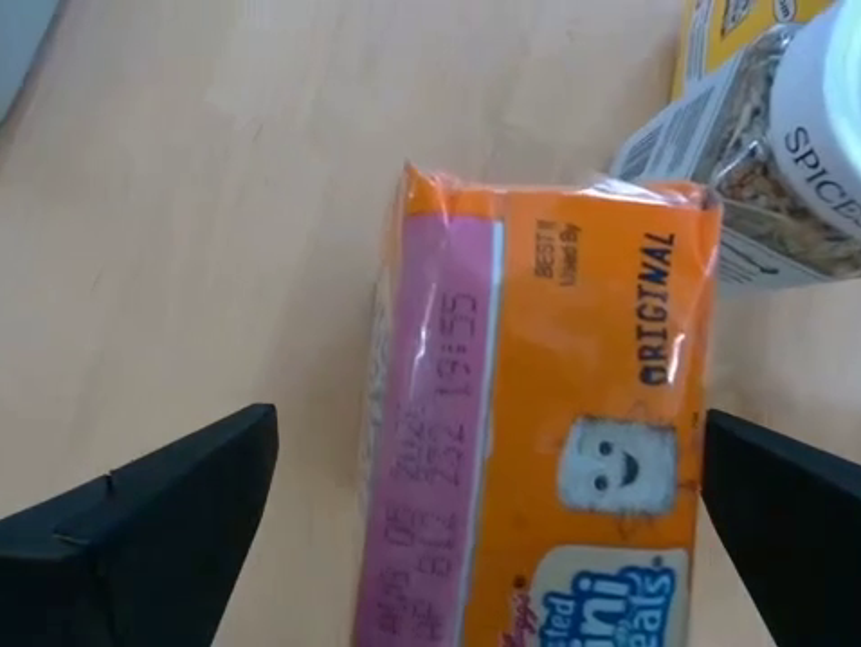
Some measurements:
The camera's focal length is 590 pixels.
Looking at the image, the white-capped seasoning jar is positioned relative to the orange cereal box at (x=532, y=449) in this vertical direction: up.
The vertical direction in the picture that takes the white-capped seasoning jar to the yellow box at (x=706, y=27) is up.
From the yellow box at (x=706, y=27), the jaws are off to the left as seen in the photo.
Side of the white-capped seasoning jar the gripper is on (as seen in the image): left
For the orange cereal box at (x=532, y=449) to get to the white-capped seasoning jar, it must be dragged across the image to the right.
